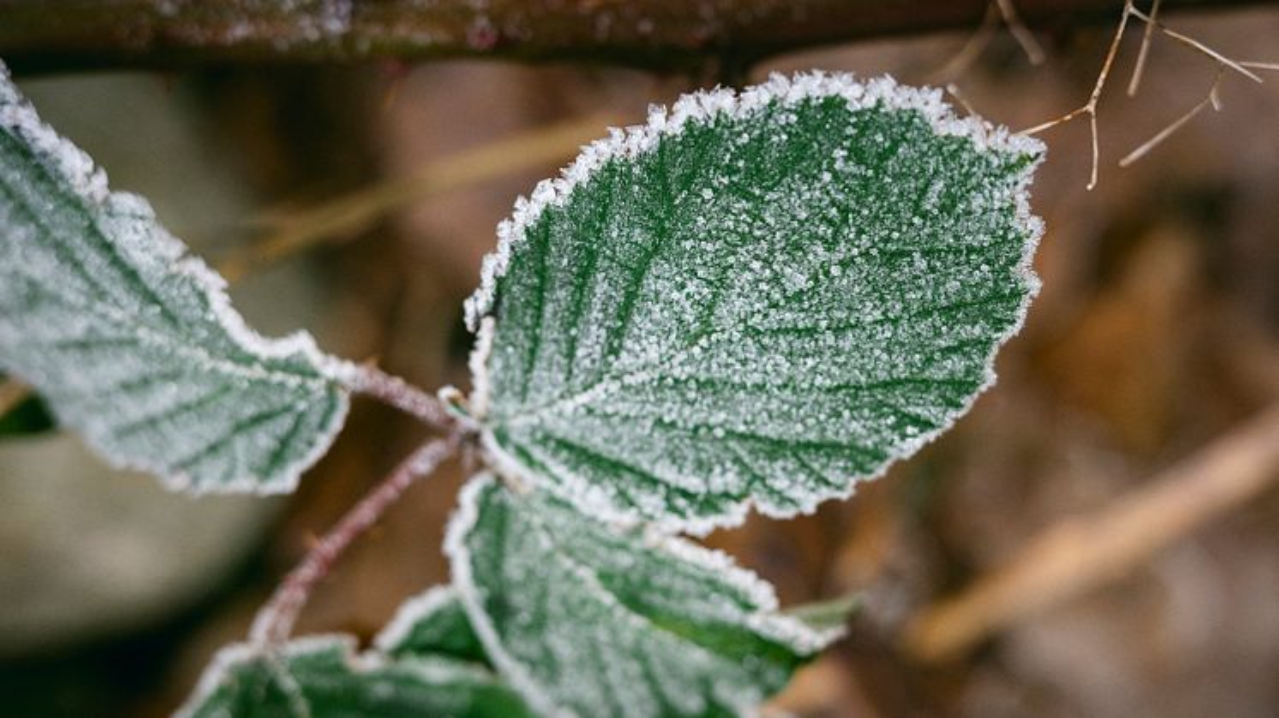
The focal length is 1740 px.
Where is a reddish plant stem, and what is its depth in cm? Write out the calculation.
Pixel: (342, 538)
Endpoints: (249, 640), (455, 432)
Apparent size = √((455 − 249)² + (640 − 432)²) = 293 px
Real size ≈ 2.4 cm
Distance from the camera = focal length × real size / apparent size = 1740 × 2.4 / 293 = 14.3 cm
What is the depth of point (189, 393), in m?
0.133
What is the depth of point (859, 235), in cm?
11.8
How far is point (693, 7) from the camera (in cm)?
15.6
